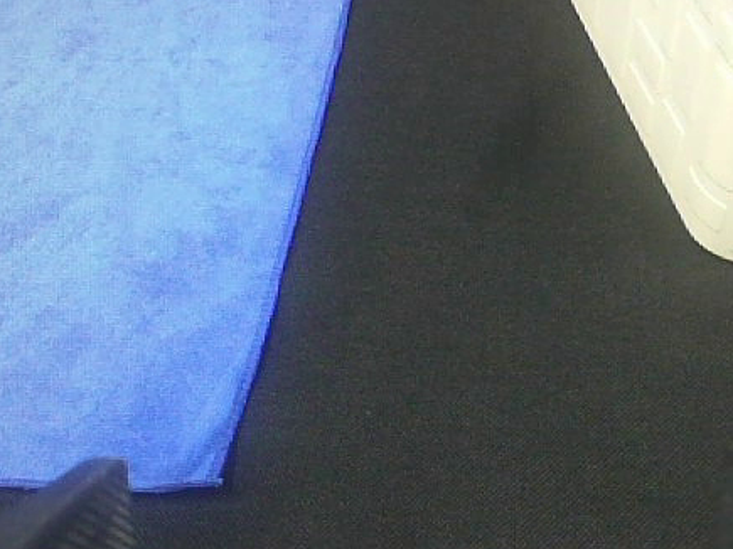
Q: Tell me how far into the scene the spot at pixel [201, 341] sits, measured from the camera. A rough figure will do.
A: I'd say 430 millimetres.
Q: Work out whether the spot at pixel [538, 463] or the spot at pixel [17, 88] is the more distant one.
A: The more distant is the spot at pixel [17, 88].
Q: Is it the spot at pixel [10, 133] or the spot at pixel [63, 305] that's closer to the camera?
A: The spot at pixel [63, 305] is nearer.
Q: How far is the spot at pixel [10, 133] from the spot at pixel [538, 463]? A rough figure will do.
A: 379 millimetres
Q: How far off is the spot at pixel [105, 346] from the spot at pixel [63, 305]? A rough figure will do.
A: Roughly 38 millimetres in a straight line.
